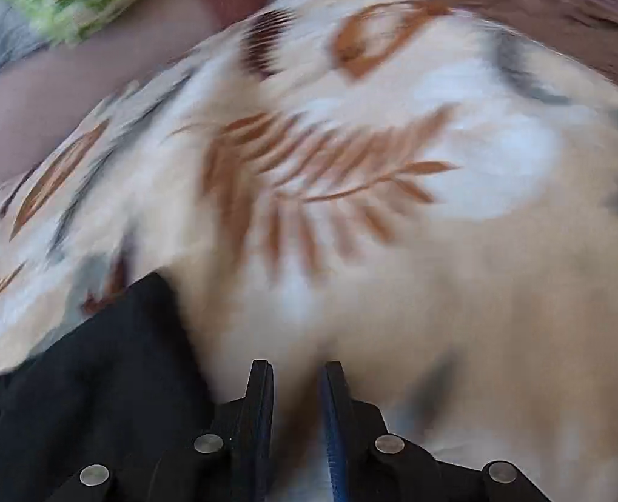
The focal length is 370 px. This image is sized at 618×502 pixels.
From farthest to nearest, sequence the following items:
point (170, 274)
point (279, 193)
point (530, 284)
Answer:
point (279, 193), point (170, 274), point (530, 284)

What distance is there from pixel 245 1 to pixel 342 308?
514 mm

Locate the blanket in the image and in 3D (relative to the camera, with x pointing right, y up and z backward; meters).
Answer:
[419, 251], at (0.046, 0.000, -0.150)

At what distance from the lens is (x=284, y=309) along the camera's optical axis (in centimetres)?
15.5

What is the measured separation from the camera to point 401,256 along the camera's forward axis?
0.151 m

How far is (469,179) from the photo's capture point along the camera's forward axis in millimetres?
163

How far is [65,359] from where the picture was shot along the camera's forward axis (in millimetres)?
168

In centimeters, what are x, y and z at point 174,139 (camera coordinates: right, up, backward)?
(-8.3, 7.1, -21.7)

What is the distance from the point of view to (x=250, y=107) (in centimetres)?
25.6

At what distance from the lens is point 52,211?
296mm

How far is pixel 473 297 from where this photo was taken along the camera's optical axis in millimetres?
128

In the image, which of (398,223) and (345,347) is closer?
(345,347)

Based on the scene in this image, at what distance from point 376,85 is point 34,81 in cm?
49.0

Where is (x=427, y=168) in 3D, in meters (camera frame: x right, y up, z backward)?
(0.059, 0.041, -0.176)

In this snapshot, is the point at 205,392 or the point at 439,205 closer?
the point at 205,392

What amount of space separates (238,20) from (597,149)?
0.494 meters

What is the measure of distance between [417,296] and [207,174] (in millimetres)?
131

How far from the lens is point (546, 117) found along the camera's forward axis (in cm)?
16.5
